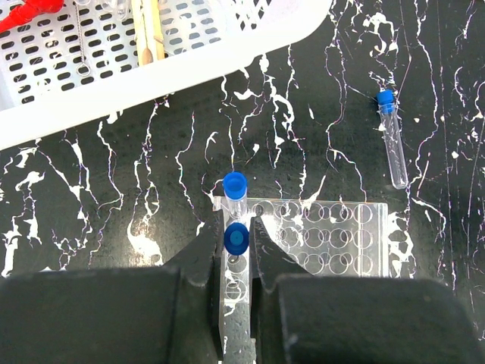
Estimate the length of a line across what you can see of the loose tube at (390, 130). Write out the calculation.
True size ≈ 8.8 cm
Edges: (384, 90), (401, 188)
Size in pixels = √((401 − 384)² + (188 − 90)²) = 99 px
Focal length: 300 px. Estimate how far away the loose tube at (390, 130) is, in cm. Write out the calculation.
Depth = focal length × true size ÷ size in pixels = 300 × 8.8 ÷ 99 = 26.7 cm
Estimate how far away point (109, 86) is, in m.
0.14
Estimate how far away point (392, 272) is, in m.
0.26
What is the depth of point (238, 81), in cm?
25.8
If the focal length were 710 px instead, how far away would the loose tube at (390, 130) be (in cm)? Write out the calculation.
Depth = focal length × true size ÷ size in pixels = 710 × 8.8 ÷ 99 = 63.1 cm
